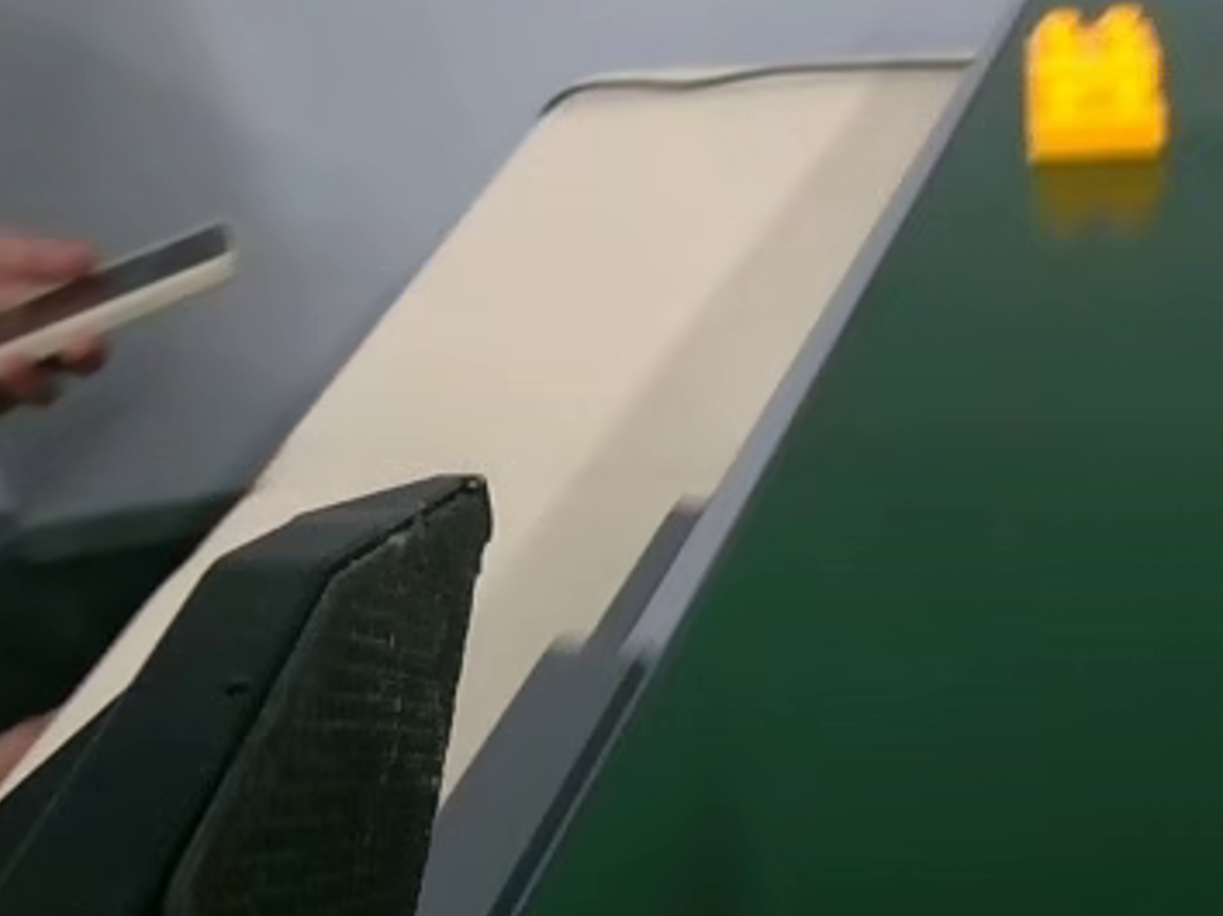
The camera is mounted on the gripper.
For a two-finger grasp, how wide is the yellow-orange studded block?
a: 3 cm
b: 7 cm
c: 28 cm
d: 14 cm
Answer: a: 3 cm
